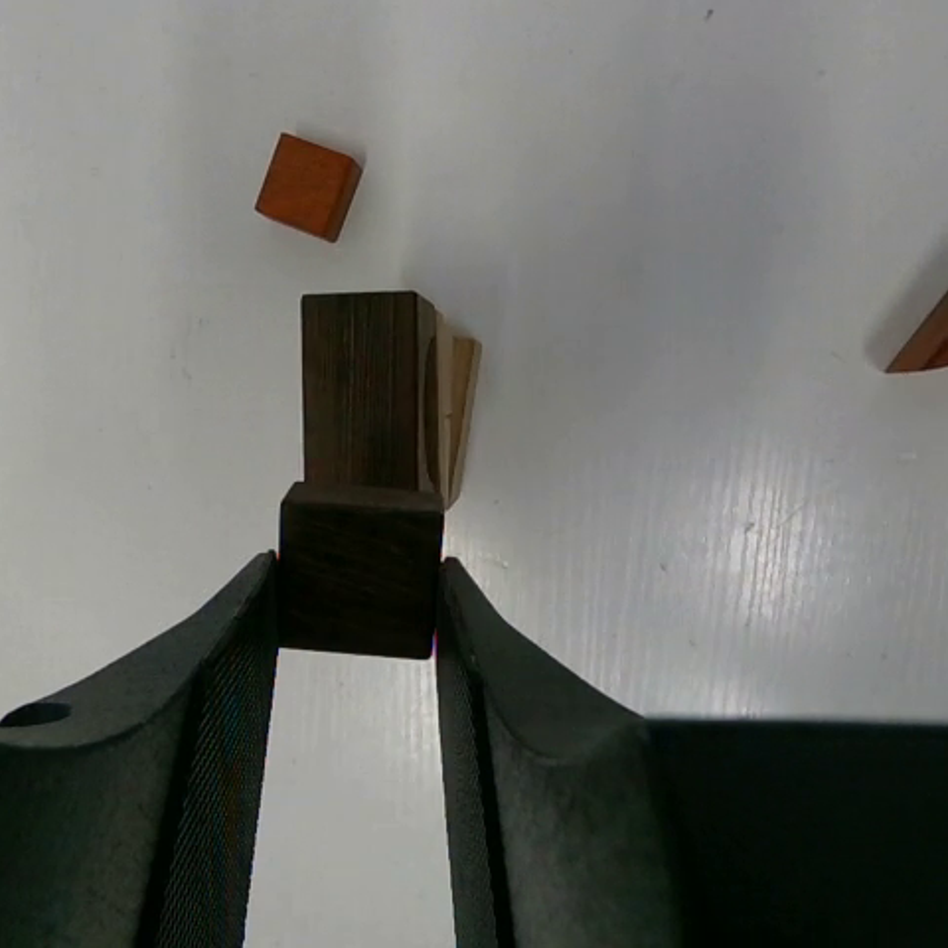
### Looking at this image, is the reddish-brown cube at <309, 186> narrow enough for a gripper whose fingers open to 7.6 cm?
A: Yes B: No
A

### Considering only horizontal position, should the reddish-brown cube at <309, 186> be moved right or left to be centred in the frame?
A: right B: left
A

### Tell me: is the small dark brown block at <358, 567> closer to or farther from the camera than the reddish-brown cube at <309, 186>?
A: closer B: farther
A

### can you tell me if the small dark brown block at <358, 567> is down or up from the reddish-brown cube at <309, 186> in the picture?
A: up B: down
B

